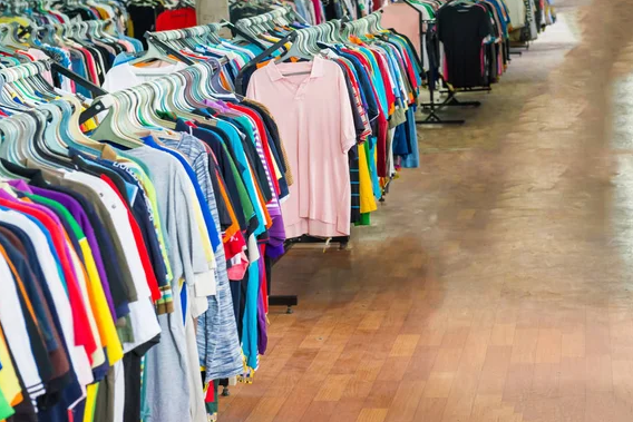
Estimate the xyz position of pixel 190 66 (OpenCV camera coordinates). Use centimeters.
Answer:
(-56, -64, 458)

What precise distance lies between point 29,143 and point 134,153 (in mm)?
364

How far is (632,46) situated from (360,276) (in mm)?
10970

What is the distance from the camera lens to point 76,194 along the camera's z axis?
2742 mm

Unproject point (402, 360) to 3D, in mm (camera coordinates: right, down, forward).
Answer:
(432, 747, 5171)

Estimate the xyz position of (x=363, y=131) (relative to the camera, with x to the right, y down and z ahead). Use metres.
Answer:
(0.26, -0.43, 5.66)

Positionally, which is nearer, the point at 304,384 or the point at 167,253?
the point at 167,253

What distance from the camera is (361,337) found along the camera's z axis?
18.1 ft

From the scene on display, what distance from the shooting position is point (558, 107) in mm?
12151

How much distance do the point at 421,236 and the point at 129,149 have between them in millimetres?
4272

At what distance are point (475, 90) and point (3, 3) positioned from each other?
20.6 feet

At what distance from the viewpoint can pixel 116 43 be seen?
22.1 ft

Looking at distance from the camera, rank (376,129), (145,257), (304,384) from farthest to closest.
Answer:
1. (376,129)
2. (304,384)
3. (145,257)

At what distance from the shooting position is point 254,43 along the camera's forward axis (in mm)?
5923

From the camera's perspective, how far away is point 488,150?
1026cm

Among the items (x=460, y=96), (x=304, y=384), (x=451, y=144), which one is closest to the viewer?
(x=304, y=384)

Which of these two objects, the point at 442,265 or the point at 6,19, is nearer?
the point at 442,265

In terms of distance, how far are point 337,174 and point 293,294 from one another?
0.99 meters

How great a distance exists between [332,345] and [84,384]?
115 inches

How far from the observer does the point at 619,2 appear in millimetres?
21054

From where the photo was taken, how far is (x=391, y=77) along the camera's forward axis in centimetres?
649

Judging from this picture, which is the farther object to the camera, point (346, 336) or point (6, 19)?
point (6, 19)

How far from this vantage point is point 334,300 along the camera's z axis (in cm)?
617
